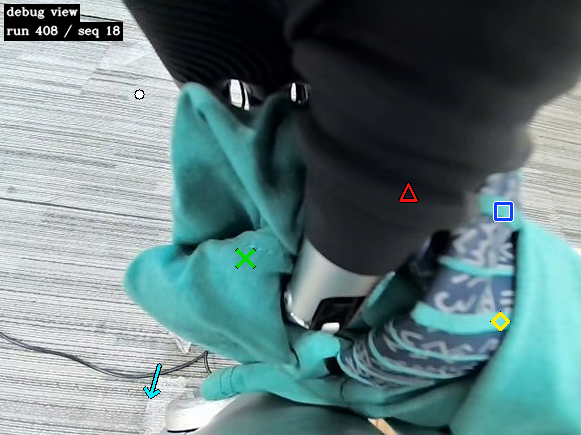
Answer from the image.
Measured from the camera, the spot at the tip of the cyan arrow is 55.0 cm away.
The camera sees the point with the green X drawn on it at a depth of 8.6 cm.
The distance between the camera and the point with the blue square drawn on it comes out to 7.7 cm.
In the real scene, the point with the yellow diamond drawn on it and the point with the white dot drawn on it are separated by 102.6 cm, point to point.
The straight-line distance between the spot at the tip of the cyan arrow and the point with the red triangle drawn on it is 68.2 cm.
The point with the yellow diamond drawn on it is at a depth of 8.5 cm.
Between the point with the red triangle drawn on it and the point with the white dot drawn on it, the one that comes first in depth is the point with the red triangle drawn on it.
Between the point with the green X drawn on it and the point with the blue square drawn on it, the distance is 7.6 cm.
